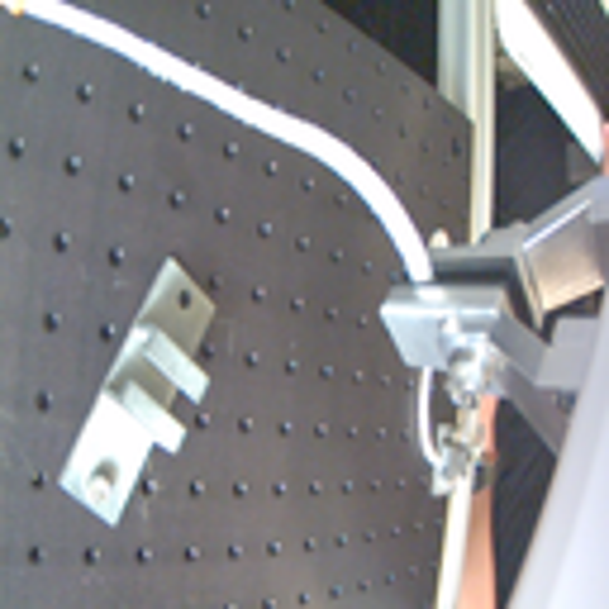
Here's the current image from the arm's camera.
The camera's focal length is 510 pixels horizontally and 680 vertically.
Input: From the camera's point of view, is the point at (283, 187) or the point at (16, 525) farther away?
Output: Seen from the camera, of the point at (16, 525) and the point at (283, 187) the further one is the point at (283, 187).
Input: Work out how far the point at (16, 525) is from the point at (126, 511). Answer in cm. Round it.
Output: In the real scene, the point at (16, 525) and the point at (126, 511) are separated by 5 centimeters, point to point.
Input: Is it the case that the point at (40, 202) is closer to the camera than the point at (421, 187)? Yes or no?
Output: Yes
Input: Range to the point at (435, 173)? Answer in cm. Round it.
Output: Looking through the camera, the point at (435, 173) is about 34 centimeters away.
